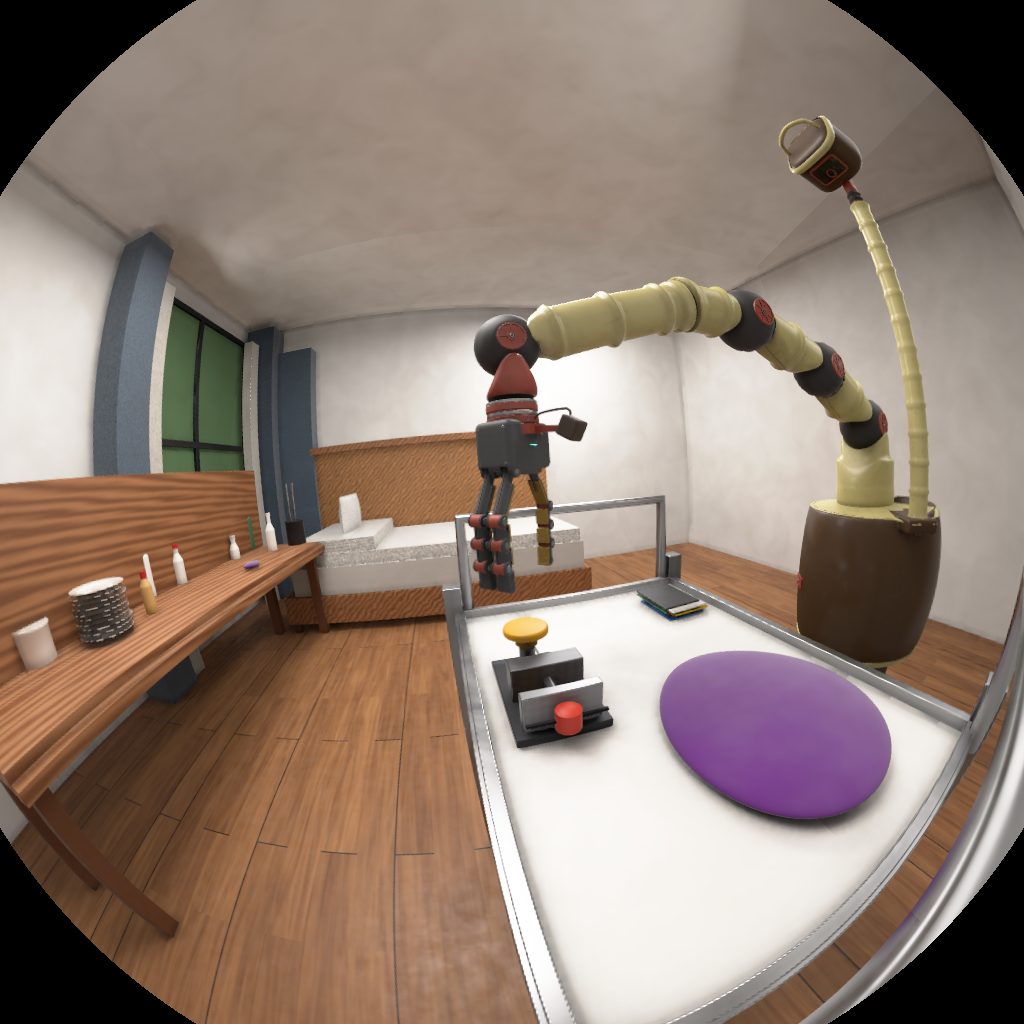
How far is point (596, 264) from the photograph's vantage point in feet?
8.937

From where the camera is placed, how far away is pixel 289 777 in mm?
1011

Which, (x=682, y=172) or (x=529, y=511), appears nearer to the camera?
(x=529, y=511)

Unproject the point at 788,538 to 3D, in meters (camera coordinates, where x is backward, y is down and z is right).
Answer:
(-2.790, 0.256, 2.671)

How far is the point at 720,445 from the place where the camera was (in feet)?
12.028

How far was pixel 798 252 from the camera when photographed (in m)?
1.887

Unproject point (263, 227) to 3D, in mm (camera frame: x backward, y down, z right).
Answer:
(-1494, -1923, -1679)

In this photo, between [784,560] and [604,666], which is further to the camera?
[784,560]

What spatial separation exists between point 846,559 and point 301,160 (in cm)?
275.8

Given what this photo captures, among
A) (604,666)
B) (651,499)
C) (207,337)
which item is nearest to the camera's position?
(604,666)

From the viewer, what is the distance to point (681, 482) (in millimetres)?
4339

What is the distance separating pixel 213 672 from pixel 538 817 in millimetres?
2655

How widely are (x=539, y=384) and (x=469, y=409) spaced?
32.73 inches

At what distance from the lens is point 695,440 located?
4.111m

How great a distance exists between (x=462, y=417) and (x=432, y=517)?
3.608ft

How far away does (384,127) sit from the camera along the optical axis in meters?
0.996

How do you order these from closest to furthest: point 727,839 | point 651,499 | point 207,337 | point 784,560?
point 727,839 < point 651,499 < point 207,337 < point 784,560

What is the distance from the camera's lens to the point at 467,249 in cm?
240.5

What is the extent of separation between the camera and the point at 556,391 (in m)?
3.895

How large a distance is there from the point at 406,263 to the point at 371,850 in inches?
144.68

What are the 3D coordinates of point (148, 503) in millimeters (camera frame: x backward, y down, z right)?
(-1140, -42, -1784)

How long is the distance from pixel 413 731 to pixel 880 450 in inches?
76.02

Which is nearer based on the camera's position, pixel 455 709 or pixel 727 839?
pixel 727 839
